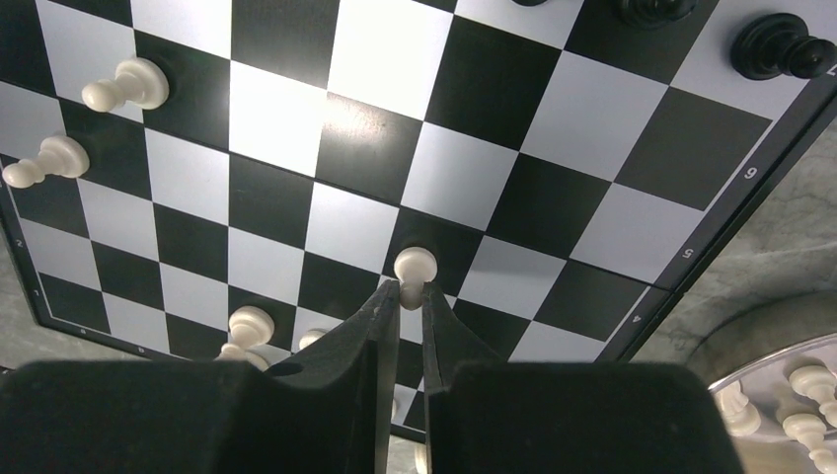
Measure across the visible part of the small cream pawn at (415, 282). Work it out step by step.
Actual size ≈ 2.3 cm
Edge pixels: (415, 247), (415, 308)
Size in the image = 308 − 247 = 61 px
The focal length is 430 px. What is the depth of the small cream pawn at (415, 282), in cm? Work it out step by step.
Distance from the camera = focal length × actual size / size in the image = 430 × 2.3 / 61 = 16.2 cm
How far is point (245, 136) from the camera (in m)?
0.146
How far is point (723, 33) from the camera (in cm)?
11.0
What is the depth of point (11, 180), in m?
0.142
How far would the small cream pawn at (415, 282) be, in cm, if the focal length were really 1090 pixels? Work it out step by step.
Distance from the camera = focal length × actual size / size in the image = 1090 × 2.3 / 61 = 41.1 cm
